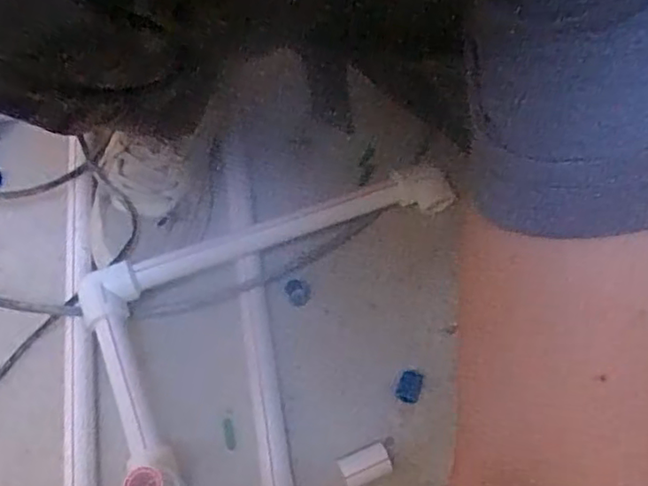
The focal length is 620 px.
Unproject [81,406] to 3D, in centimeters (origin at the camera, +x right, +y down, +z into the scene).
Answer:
(-20.9, 14.2, 53.7)

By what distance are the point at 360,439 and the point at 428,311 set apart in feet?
0.446

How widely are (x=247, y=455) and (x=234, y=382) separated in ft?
0.212

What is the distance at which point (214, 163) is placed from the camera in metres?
0.648

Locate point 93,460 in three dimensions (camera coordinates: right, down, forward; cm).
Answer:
(-19.3, 18.3, 52.0)

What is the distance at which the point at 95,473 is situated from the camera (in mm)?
517

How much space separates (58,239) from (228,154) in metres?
0.196

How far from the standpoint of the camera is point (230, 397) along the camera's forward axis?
549mm

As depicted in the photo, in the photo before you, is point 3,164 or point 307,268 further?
point 3,164

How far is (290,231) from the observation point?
611 mm

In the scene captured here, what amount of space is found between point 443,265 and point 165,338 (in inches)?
10.63

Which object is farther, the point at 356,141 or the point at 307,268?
the point at 356,141

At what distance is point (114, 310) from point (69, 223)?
0.479ft

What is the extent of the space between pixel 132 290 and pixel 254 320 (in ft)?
0.368

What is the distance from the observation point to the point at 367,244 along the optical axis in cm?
61.2

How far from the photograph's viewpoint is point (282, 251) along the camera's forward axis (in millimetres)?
606

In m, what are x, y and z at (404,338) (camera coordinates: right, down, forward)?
(0.075, 0.089, 0.575)

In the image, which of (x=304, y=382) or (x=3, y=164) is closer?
(x=304, y=382)

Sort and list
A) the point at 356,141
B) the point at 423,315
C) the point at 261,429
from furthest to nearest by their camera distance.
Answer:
the point at 356,141 → the point at 423,315 → the point at 261,429

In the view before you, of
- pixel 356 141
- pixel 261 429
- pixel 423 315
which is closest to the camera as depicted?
pixel 261 429

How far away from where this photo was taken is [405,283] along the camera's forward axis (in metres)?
0.599

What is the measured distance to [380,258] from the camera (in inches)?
23.95

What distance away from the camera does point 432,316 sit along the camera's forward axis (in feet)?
1.911
